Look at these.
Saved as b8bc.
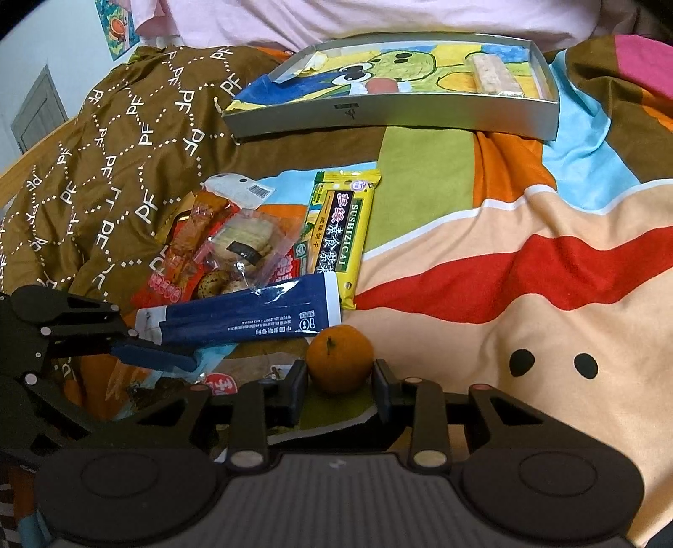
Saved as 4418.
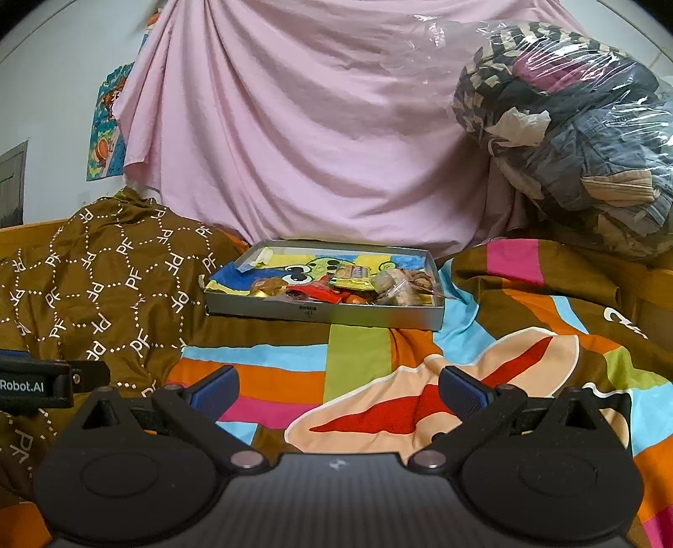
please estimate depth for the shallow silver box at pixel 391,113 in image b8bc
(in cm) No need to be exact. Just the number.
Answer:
23
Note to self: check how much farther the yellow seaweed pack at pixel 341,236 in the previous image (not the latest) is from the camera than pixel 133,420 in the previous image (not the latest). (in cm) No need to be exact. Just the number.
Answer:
16
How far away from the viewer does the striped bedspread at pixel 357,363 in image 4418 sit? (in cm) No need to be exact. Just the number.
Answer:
36
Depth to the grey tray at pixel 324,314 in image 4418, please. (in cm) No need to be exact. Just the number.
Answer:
42
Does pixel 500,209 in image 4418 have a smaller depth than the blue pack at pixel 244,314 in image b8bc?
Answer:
no
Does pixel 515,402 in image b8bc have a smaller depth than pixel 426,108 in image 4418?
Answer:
yes
